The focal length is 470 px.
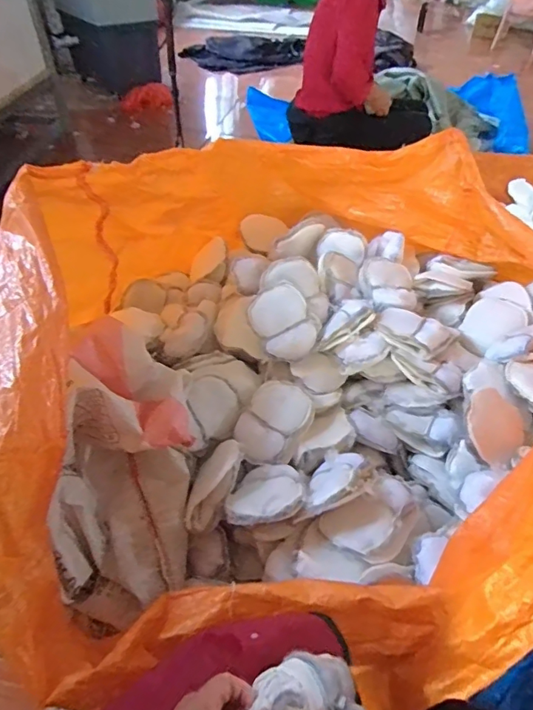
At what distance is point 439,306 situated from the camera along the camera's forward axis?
1.239m

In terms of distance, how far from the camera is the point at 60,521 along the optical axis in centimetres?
75.1

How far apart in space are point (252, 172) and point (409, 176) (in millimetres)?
426

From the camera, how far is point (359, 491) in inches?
31.44

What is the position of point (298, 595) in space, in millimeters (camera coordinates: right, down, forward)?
(47, 333, 665)

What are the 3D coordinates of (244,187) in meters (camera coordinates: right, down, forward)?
(-0.058, -0.474, 1.318)

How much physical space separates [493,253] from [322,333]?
20.06 inches

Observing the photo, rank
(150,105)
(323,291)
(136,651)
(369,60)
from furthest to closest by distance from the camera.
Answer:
(150,105) → (369,60) → (323,291) → (136,651)

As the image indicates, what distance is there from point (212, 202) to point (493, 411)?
0.880 m

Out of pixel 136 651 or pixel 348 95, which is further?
pixel 348 95

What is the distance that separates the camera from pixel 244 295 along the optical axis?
1.110m

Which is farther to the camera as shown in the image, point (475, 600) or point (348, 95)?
point (348, 95)

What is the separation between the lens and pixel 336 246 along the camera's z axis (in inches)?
49.65

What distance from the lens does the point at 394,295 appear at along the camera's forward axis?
1.135m

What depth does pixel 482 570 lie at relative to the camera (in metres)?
0.636

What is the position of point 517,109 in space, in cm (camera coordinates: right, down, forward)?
(114.2, -111.7, 204.7)

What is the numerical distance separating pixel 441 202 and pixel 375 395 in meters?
0.586

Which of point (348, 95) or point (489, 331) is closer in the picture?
point (489, 331)

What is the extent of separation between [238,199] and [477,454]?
3.007 feet

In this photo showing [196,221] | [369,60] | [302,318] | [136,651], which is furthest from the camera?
[369,60]

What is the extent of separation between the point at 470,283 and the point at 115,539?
1029 mm

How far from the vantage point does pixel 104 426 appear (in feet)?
2.685

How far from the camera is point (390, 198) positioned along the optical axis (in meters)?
1.287
